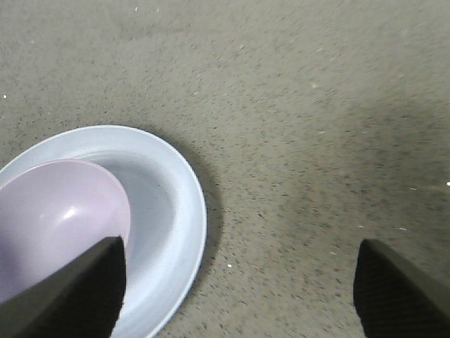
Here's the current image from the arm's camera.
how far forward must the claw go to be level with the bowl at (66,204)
22.7 cm along the approach axis.
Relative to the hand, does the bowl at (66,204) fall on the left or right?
Left!
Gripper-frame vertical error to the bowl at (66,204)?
Go 8.7 cm down.
